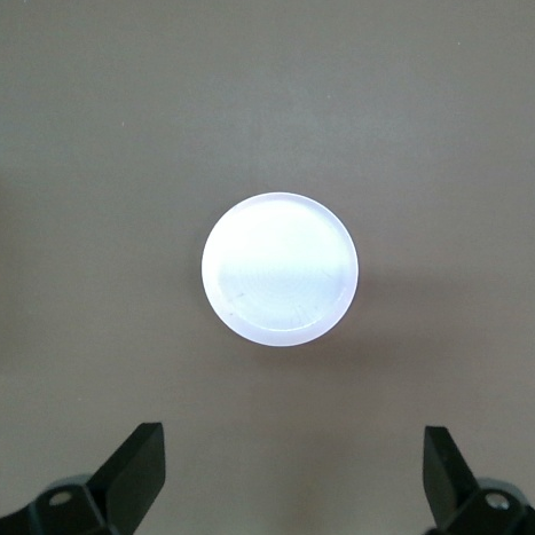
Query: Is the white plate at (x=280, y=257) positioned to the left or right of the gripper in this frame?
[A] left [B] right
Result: [A]
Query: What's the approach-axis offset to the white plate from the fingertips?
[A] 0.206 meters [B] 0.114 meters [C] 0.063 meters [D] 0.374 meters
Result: [D]
